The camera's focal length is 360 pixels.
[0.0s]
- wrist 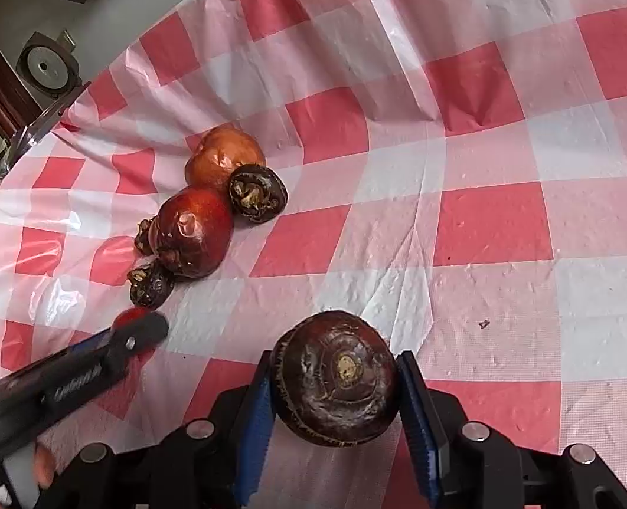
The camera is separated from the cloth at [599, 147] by 6.1 inches.
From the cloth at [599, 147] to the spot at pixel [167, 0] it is 38.7 inches.
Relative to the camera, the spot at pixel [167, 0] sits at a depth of 28.3 inches.
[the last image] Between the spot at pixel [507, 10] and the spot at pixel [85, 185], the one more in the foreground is the spot at pixel [507, 10].
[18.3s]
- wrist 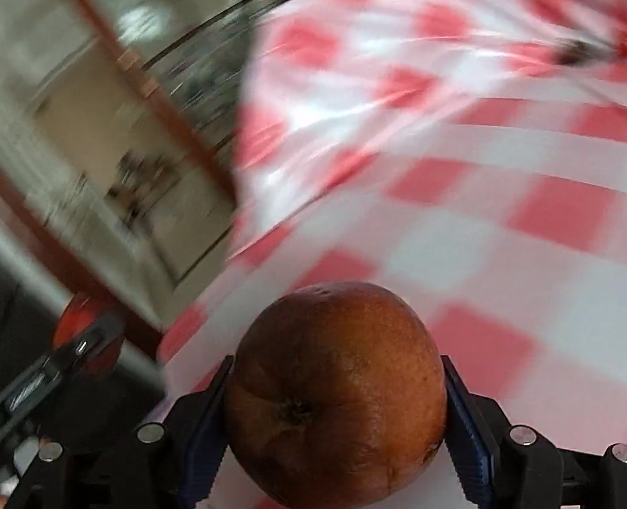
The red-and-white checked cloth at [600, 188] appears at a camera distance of 6.6 inches.
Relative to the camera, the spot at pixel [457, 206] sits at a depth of 9.1 inches.
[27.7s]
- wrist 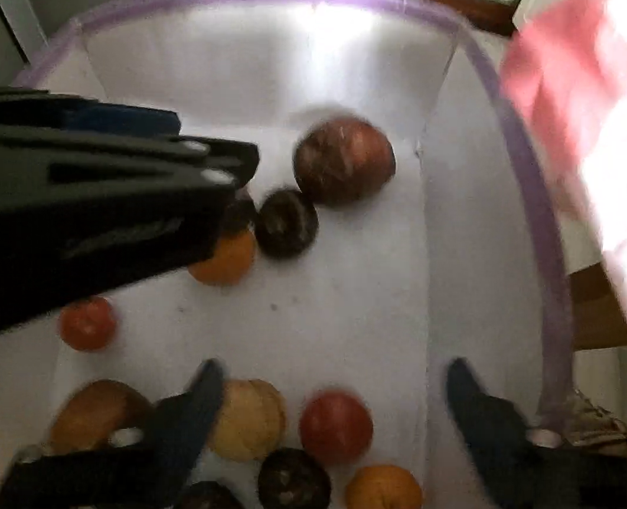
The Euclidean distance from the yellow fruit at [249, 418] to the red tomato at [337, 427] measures 1.8 inches.
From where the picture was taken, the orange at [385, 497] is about 6.4 inches away.
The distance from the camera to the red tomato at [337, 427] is 6.8 inches.
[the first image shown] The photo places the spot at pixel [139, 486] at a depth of 2.4 inches.
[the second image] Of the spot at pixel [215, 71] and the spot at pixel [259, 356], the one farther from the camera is the spot at pixel [215, 71].
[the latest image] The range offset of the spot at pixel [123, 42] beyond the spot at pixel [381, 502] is 2.0 inches.
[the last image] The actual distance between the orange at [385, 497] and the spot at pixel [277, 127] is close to 10.7 inches.
